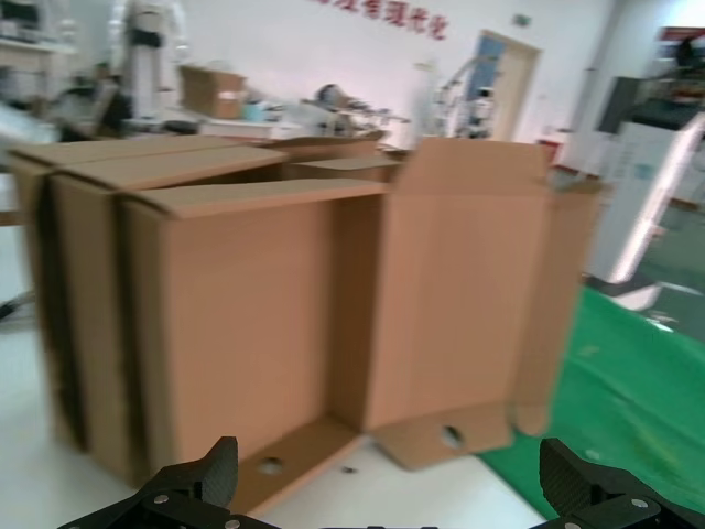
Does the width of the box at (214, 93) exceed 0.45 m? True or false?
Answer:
false
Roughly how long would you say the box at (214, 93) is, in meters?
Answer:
0.42 m
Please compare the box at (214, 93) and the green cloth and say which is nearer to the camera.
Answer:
the green cloth
